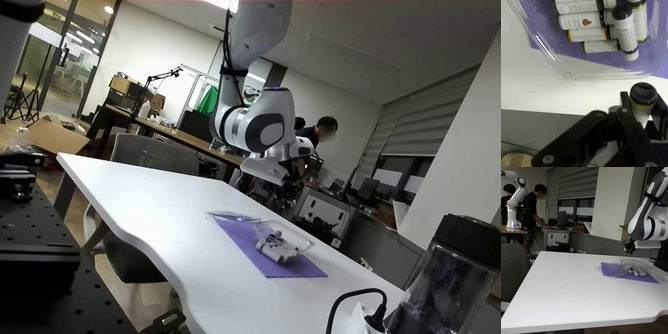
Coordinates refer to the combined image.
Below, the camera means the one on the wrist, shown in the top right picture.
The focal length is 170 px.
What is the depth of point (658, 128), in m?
0.14
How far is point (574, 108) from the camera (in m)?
0.55
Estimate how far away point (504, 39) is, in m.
0.30
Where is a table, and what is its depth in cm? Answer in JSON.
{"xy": [530, 88], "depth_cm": 45.4}
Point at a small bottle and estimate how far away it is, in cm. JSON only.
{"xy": [642, 110], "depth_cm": 14.5}
